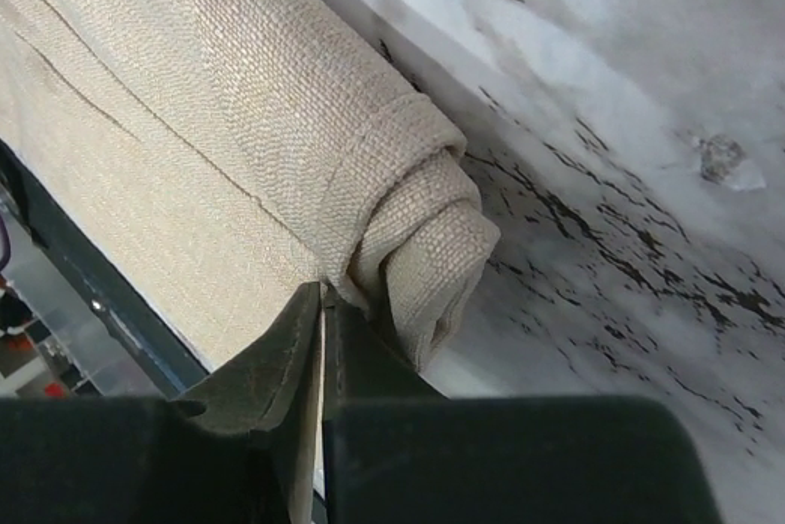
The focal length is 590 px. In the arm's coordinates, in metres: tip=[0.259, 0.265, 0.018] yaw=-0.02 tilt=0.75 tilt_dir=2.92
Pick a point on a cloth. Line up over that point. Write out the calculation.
Cloth: at (233, 184)
Going straight down, the gripper lands at: (347, 278)
Offset right in the image ≈ -0.031 m
Offset up in the image ≈ 0.018 m
Image right, in the arm's axes = (cos(yaw), sin(yaw)) = (cos(-0.02), sin(-0.02)) = (1.000, -0.020)
Image up, in the arm's axes = (-sin(yaw), cos(yaw)) = (0.020, 1.000)
Move = offset right · image right + offset up · image up = -0.031 · (1.000, -0.020) + 0.018 · (0.020, 1.000) = (-0.031, 0.019) m
Target = tip + move = (0.259, 0.265) + (-0.031, 0.019) = (0.228, 0.284) m
Distance to move = √((-0.031)² + 0.019²) = 0.036 m
Lined up to begin with (within 0.02 m)? 0.036 ≥ 0.02, so no
